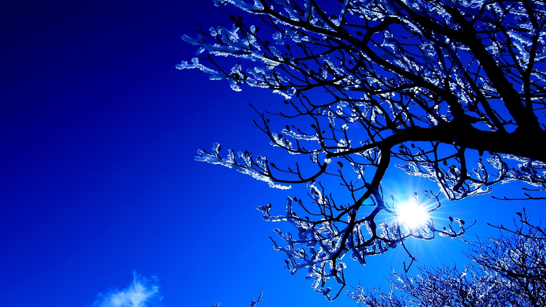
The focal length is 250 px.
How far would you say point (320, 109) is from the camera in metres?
3.52

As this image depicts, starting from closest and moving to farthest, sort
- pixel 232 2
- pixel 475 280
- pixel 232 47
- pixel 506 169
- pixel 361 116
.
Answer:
pixel 232 2, pixel 232 47, pixel 361 116, pixel 506 169, pixel 475 280

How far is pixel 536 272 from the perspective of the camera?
674 cm

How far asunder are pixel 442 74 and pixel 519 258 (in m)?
12.0

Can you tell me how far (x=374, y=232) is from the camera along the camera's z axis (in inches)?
119

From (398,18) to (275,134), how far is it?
1.91 metres

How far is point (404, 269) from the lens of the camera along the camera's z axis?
347 centimetres

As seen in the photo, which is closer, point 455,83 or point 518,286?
point 455,83

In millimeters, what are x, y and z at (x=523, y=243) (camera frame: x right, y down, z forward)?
(10256, 3698, 10062)

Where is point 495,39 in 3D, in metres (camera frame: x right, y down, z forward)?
(2.66, -1.36, 2.93)

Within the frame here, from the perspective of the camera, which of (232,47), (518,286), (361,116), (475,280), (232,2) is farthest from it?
(475,280)

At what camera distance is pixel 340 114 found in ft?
11.7

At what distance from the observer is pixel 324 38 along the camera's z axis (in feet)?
8.68

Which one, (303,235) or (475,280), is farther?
(475,280)

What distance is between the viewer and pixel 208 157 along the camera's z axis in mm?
2598

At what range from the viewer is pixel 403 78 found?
282 centimetres

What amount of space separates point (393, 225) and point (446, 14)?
2.69 meters

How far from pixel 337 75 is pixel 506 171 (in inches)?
104

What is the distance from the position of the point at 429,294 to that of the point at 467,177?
40.2ft

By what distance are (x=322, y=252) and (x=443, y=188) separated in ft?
6.15

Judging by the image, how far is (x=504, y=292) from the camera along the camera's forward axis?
10.4 m

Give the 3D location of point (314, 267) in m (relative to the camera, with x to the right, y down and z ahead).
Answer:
(0.53, 1.45, 3.13)

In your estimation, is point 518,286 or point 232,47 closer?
point 232,47
